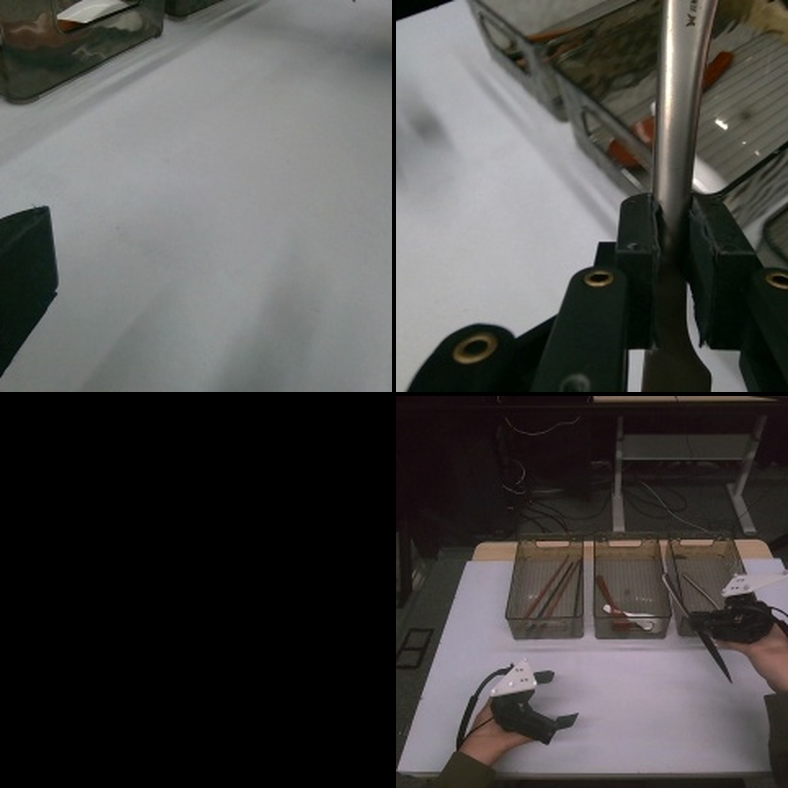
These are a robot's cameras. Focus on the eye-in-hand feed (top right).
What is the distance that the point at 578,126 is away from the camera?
0.27 metres

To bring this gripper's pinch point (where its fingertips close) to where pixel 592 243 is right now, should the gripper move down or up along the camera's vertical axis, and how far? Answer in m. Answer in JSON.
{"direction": "down", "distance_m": 0.026}

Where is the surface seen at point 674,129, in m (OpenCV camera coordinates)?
(0.019, -0.015, 0.081)

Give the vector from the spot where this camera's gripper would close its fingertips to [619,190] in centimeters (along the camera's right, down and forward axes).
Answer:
(-0.1, -1.1, 15.6)

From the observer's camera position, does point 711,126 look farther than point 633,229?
Yes

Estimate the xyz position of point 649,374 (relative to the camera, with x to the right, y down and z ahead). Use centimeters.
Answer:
(1.5, 4.6, 9.1)

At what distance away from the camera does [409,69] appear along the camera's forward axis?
1.350 feet

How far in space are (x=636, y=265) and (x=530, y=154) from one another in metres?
0.25

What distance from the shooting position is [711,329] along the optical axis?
0.229ft

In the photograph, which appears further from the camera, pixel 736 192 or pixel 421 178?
pixel 421 178

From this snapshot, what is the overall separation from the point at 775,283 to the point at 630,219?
3.4cm

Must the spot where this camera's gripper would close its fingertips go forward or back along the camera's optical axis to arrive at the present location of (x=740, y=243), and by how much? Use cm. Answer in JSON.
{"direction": "back", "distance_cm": 4.1}

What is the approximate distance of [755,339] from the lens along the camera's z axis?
0.06 m

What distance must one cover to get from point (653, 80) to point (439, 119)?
0.20 metres

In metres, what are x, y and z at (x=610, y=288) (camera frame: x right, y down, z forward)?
(0.004, 0.017, 0.065)

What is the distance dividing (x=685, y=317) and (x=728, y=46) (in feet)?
1.10

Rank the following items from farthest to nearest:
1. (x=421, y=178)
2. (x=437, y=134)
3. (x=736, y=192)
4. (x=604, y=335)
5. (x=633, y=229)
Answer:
(x=437, y=134)
(x=421, y=178)
(x=736, y=192)
(x=633, y=229)
(x=604, y=335)

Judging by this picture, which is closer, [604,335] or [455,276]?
[604,335]

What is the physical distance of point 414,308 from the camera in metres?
0.24

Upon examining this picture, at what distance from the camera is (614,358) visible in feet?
0.16

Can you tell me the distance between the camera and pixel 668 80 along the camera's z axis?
0.08 meters

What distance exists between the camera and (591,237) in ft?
0.81

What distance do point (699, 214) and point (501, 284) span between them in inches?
7.31

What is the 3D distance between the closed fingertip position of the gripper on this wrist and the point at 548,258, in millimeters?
147

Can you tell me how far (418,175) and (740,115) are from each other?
0.904 feet

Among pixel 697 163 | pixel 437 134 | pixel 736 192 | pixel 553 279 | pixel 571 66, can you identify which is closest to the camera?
pixel 736 192

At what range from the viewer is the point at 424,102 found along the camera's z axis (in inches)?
14.67
